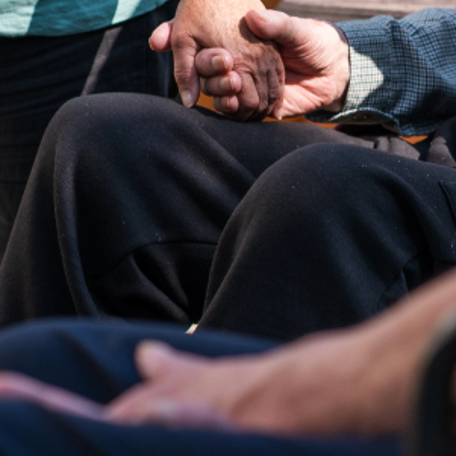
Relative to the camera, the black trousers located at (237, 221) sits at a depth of 1.45 m.
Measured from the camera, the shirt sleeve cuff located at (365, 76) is 1.82 m away.
